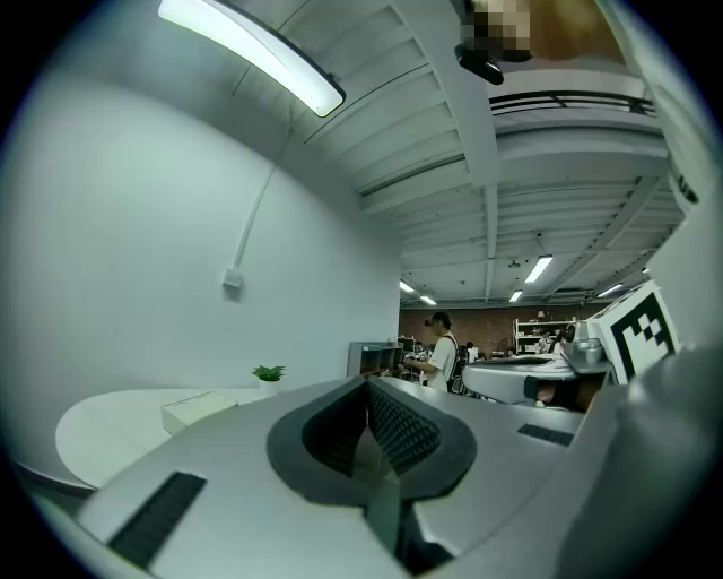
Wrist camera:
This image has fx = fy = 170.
Checking: how far is the surface at (212, 345) from my camera right now (mm)?
Answer:
Its depth is about 682 mm.
Checking: how far is the surface at (278, 258) from my camera right now (mm)?
Answer:
Its depth is about 1015 mm.
Checking: how far is the surface at (460, 147) from my camera right now (mm)?
Answer:
Its depth is about 1053 mm.
Checking: how far is the surface at (371, 261) from my camera right now (mm)?
Answer:
Its depth is about 1834 mm.
Checking: how far is the surface at (218, 286) from my camera right now (mm)?
Answer:
Its depth is about 729 mm.
